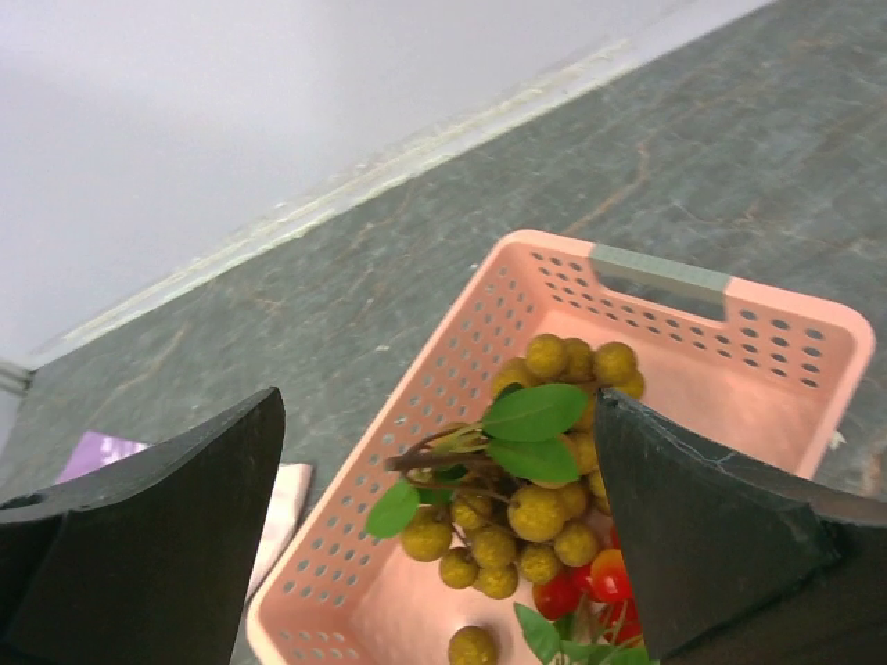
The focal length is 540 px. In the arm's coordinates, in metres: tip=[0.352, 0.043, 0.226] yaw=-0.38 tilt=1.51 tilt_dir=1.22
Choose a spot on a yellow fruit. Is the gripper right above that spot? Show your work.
Yellow fruit: at (537, 511)
Spot straight below the gripper: (601, 538)
Offset right in the image: about -0.021 m
Offset up in the image: about 0.008 m
Image right, in the arm's axes = (cos(yaw), sin(yaw)) = (cos(-0.38), sin(-0.38)) = (0.929, -0.371)
Image up, in the arm's axes = (-sin(yaw), cos(yaw)) = (0.371, 0.929)
Move = offset right * image right + offset up * image up = -0.021 * (0.929, -0.371) + 0.008 * (0.371, 0.929) = (-0.017, 0.015) m
New position = tip + move = (0.352, 0.043) + (-0.017, 0.015) = (0.335, 0.058) m
Distance to move = sqrt((-0.017)^2 + 0.015^2) = 0.023 m
Lined up (within 0.02 m)? 0.023 >= 0.02, so no
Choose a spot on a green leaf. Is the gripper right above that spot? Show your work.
Green leaf: at (534, 414)
Spot straight below the gripper: (601, 538)
Offset right in the image: about -0.001 m
Offset up in the image: about 0.032 m
Image right, in the arm's axes = (cos(yaw), sin(yaw)) = (cos(-0.38), sin(-0.38)) = (0.929, -0.371)
Image up, in the arm's axes = (-sin(yaw), cos(yaw)) = (0.371, 0.929)
Move = offset right * image right + offset up * image up = -0.001 * (0.929, -0.371) + 0.032 * (0.371, 0.929) = (0.011, 0.030) m
New position = tip + move = (0.352, 0.043) + (0.011, 0.030) = (0.363, 0.073) m
Distance to move = sqrt(0.011^2 + 0.030^2) = 0.032 m
Lined up (within 0.02 m)? 0.032 >= 0.02, so no
